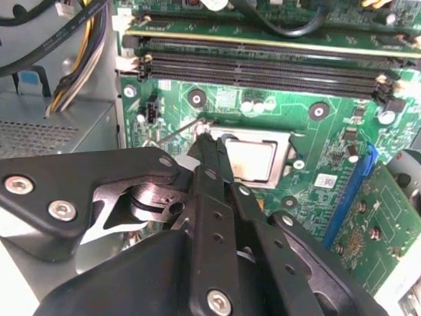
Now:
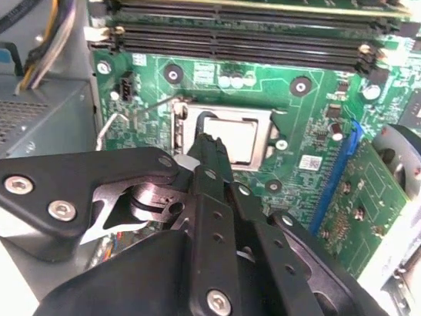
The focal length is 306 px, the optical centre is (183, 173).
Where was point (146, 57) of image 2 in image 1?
[171, 82]
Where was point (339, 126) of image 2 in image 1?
[355, 148]
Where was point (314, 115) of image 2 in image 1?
[331, 138]
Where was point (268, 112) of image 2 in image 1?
[287, 135]
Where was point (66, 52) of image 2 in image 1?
[93, 76]
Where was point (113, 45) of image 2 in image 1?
[142, 73]
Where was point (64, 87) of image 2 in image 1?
[91, 109]
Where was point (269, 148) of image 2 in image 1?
[287, 167]
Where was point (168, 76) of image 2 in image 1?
[192, 100]
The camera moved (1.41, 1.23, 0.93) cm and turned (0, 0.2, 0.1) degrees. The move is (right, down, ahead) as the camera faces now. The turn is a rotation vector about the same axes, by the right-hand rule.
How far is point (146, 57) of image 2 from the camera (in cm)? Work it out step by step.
Match in image 1: (171, 82)
Lens distortion: small
With the camera's turn undone = (171, 82) rotated by (0, -0.2, -0.1) degrees = (170, 82)
Parallax in y = 82 − 57 = 25 px
Pixels from centre = 82 − 173 = -91 px
Depth = (focal length × move down − pixels from centre × move ahead) ÷ parallax = (306 × 1.23 − (-91) × 0.93) ÷ 25 = (376.38 − (-84.63)) ÷ 25 = 461.01 ÷ 25 = 18.4 cm
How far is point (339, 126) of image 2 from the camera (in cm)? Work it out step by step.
Match in image 1: (355, 148)
Lens distortion: small
With the camera's turn undone = (355, 148) rotated by (0, -0.2, -0.1) degrees = (354, 148)
Parallax in y = 148 − 126 = 22 px
Pixels from centre = 148 − 173 = -25 px
Depth = (focal length × move down − pixels from centre × move ahead) ÷ parallax = (306 × 1.23 − (-25) × 0.93) ÷ 22 = (376.38 − (-23.25)) ÷ 22 = 399.63 ÷ 22 = 18.2 cm
